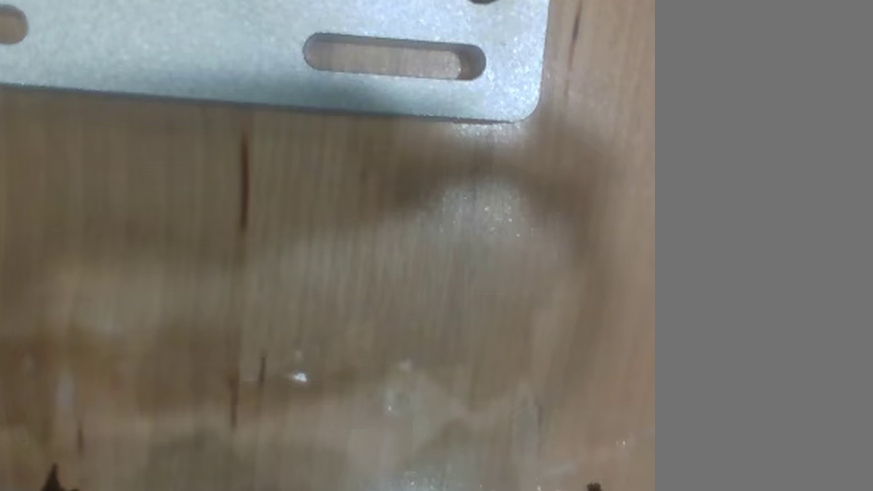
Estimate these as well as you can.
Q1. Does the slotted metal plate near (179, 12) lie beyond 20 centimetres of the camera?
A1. No

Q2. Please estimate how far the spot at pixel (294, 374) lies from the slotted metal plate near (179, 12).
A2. 6.8 centimetres

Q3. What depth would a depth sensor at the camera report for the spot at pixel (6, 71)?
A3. 15.9 centimetres

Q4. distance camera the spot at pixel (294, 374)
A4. 17.3 centimetres

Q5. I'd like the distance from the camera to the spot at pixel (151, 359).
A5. 17.0 centimetres

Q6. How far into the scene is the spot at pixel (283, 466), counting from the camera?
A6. 17.5 centimetres

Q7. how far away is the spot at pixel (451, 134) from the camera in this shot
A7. 17.0 centimetres

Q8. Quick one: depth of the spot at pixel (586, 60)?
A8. 17.2 centimetres

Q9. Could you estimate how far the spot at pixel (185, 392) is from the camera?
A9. 17.2 centimetres

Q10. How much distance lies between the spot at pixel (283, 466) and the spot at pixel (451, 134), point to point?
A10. 7.0 centimetres

